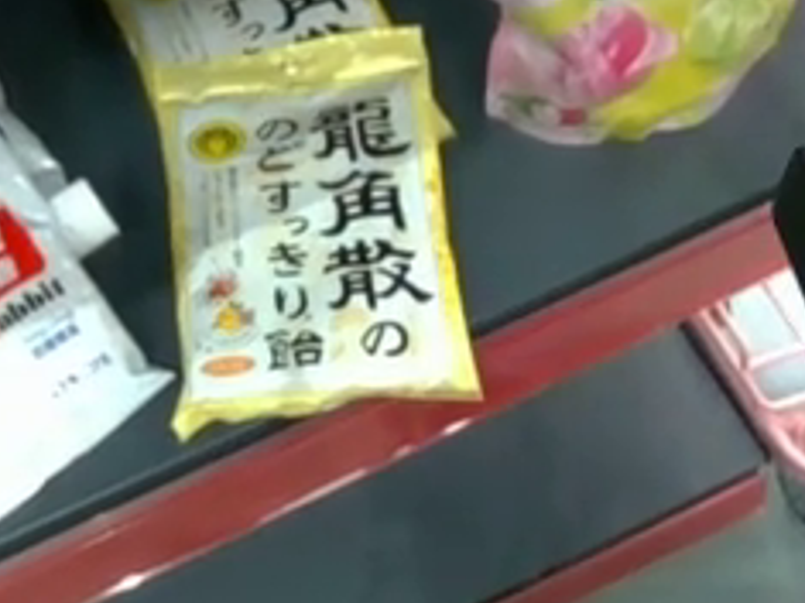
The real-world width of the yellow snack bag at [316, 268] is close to 0.121 m.
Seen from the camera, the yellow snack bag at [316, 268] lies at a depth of 0.495 m.
